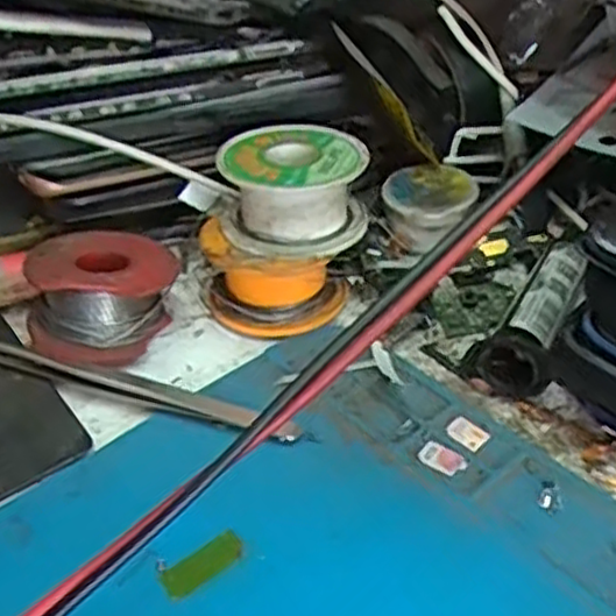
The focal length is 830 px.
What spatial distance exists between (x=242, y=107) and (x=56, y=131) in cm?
7.5

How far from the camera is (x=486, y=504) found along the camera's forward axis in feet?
0.792

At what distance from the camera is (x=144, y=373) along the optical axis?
0.290 m

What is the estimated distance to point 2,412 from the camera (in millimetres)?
275

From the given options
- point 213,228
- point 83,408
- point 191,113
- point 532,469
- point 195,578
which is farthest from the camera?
point 191,113

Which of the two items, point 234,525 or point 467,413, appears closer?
point 234,525

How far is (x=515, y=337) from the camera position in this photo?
0.270m

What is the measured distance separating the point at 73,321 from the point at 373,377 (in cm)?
10.6

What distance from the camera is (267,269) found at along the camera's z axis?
291mm

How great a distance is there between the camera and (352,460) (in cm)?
25.5

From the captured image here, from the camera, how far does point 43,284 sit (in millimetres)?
286

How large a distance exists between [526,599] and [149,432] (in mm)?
126

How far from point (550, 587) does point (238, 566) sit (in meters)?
0.085

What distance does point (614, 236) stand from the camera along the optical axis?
220 millimetres

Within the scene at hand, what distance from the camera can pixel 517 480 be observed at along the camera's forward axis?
0.247 m

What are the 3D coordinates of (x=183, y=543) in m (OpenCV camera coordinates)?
(-0.035, 0.067, 0.235)

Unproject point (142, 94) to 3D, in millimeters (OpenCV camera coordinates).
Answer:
(-66, -85, 333)

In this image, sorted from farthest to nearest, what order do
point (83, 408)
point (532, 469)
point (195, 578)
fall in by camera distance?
point (83, 408) → point (532, 469) → point (195, 578)

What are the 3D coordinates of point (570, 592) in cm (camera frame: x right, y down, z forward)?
(6.9, 7.5, 21.7)

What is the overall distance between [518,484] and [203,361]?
4.64 inches

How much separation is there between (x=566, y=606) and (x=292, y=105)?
22.6cm

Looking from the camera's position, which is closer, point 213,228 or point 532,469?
point 532,469

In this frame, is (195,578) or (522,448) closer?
(195,578)
